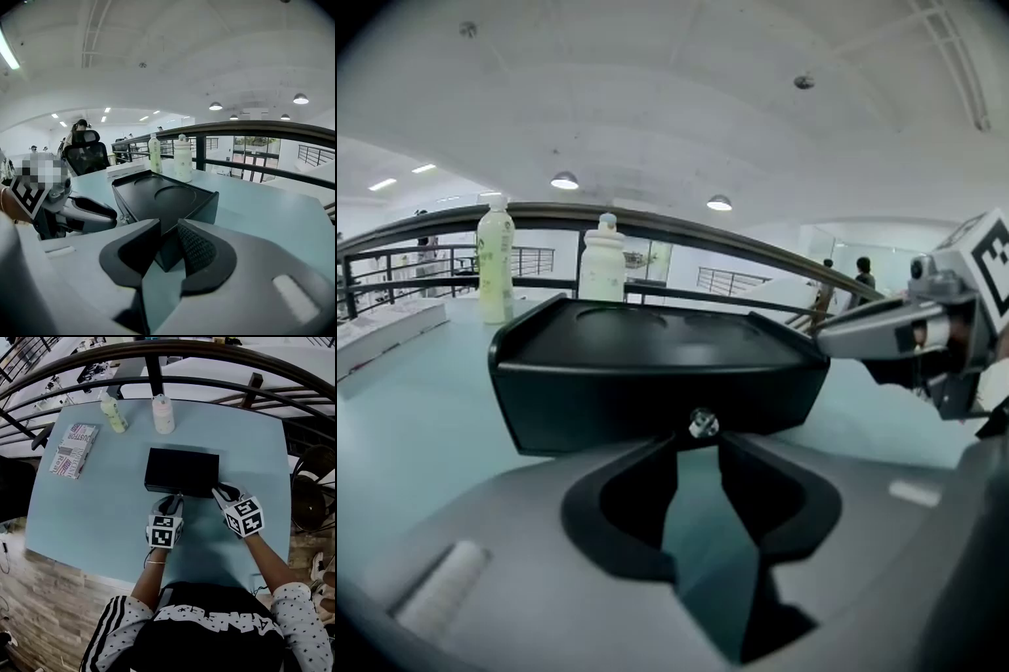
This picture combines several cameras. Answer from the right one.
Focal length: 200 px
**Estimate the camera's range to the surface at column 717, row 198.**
About 3.518 m from the camera.

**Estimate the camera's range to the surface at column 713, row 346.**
About 0.156 m from the camera.

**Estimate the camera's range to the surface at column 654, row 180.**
About 4.569 m from the camera.

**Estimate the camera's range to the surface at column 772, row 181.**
About 3.530 m from the camera.

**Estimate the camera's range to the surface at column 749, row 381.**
About 0.128 m from the camera.

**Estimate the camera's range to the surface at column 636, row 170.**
About 4.214 m from the camera.

